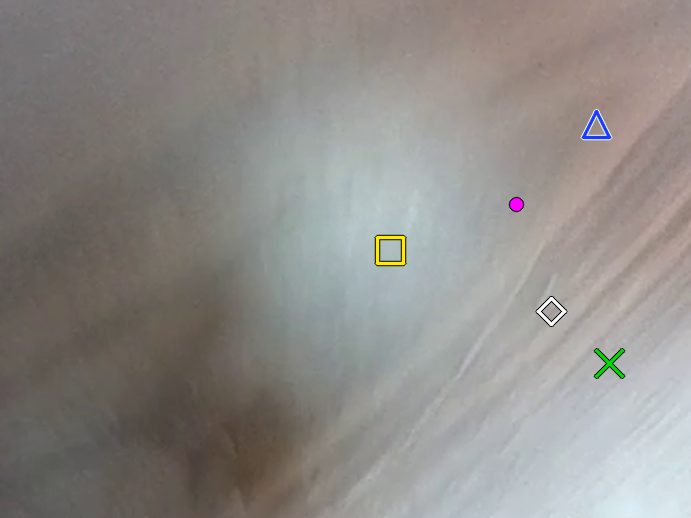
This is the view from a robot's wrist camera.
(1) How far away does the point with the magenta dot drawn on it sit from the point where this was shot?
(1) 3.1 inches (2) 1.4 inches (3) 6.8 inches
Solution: (3)
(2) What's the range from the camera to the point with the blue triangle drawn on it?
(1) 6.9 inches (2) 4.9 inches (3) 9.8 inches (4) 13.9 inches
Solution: (1)
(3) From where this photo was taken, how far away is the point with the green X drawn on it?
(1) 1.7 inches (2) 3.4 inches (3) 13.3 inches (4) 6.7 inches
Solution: (4)
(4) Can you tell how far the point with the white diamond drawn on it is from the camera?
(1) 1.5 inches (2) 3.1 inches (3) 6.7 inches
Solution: (3)
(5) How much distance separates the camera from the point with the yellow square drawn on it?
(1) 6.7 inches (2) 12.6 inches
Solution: (1)
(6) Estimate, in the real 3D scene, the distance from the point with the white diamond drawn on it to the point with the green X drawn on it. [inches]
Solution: 0.8 inches
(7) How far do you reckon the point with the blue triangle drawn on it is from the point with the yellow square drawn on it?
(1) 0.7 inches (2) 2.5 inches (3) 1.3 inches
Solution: (2)
